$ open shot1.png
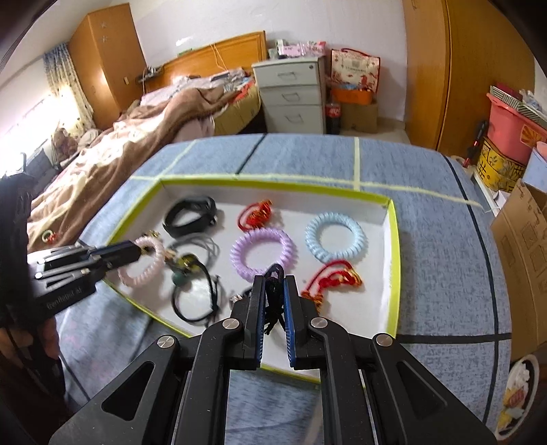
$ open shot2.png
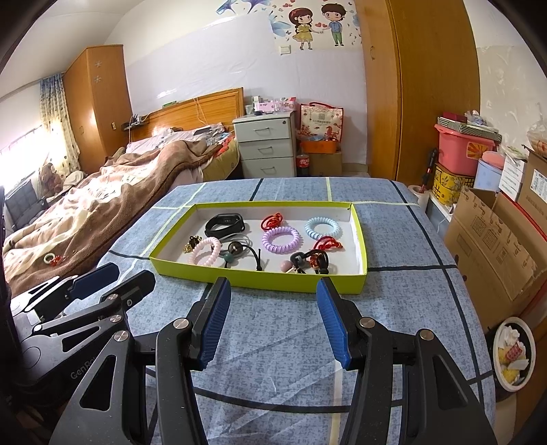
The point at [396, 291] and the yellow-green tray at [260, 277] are 158 millimetres apart.
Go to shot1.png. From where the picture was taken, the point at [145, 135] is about 785 millimetres away.
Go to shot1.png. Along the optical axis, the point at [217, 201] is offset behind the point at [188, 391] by 189 millimetres.
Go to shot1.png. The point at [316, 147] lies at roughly 284 millimetres from the camera.
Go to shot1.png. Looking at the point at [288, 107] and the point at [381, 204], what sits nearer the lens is the point at [381, 204].
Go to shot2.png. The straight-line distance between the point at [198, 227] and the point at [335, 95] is 1678 millimetres.
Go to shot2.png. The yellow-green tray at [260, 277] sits 222 millimetres from the camera.
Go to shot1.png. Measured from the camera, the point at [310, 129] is 1235 millimetres away.
